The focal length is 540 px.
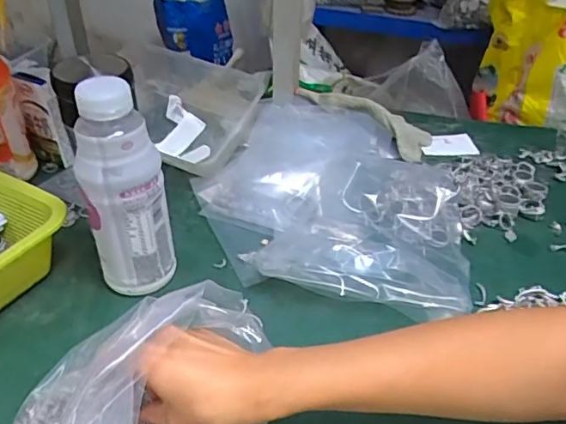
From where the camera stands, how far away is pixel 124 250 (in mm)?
471

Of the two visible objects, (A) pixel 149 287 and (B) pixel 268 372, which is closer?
(B) pixel 268 372

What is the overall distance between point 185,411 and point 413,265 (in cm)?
22.4

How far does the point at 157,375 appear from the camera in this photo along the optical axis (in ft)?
1.11

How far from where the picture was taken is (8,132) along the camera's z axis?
611 millimetres

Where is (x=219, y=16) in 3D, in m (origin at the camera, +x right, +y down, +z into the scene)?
(-0.261, -0.805, 2.218)

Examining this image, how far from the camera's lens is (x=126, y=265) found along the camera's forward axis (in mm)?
481

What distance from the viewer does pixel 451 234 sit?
559 millimetres

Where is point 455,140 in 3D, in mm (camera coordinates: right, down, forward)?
(241, -100, 738)

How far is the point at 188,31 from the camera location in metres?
2.13

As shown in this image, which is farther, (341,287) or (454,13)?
(454,13)

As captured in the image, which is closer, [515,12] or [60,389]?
[60,389]

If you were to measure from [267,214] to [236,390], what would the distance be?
0.897ft

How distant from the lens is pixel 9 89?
59.9 centimetres

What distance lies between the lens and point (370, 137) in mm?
682

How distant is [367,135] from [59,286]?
15.54 inches

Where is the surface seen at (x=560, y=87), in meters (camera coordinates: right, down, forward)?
(0.741, -0.332, 1.402)

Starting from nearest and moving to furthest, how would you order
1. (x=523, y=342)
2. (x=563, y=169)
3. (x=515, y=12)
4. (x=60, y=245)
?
(x=523, y=342) < (x=60, y=245) < (x=563, y=169) < (x=515, y=12)

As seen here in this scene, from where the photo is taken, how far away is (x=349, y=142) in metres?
0.66

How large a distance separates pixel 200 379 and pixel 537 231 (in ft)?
1.37

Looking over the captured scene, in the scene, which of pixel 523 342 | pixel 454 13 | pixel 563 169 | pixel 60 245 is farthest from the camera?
pixel 454 13

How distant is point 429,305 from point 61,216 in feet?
1.12

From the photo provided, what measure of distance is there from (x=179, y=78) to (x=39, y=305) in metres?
0.38
